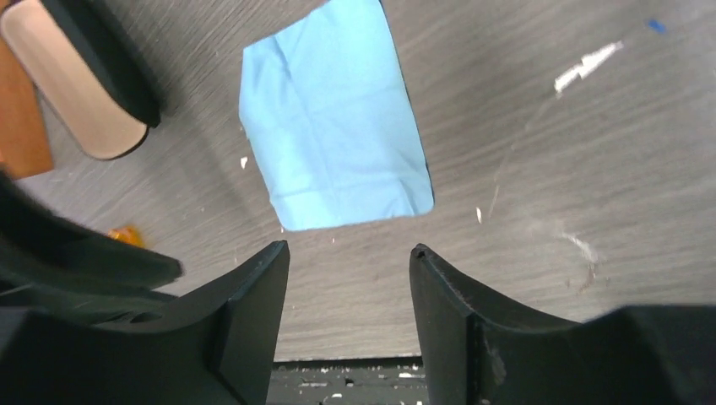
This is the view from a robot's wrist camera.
**Depth comparison between the spot at pixel x=128, y=234 and the spot at pixel x=363, y=358: which is farther? Answer in a sentence.**
Between the spot at pixel x=128, y=234 and the spot at pixel x=363, y=358, the more distant from the lens is the spot at pixel x=128, y=234.

**Pick the farther one: the spot at pixel x=286, y=198 or the spot at pixel x=318, y=54. Answer in a sentence.**
Looking at the spot at pixel x=286, y=198 and the spot at pixel x=318, y=54, the one further back is the spot at pixel x=286, y=198.

**Is it the spot at pixel x=127, y=285 or the spot at pixel x=165, y=31 that's closer to the camera? Answer in a sentence.**
In the comparison between the spot at pixel x=127, y=285 and the spot at pixel x=165, y=31, the closer to the camera is the spot at pixel x=127, y=285.

**From this vantage point, how far off is the spot at pixel x=442, y=88, in metres? Answer in a sentence.**
The spot at pixel x=442, y=88 lies at roughly 0.197 meters from the camera.

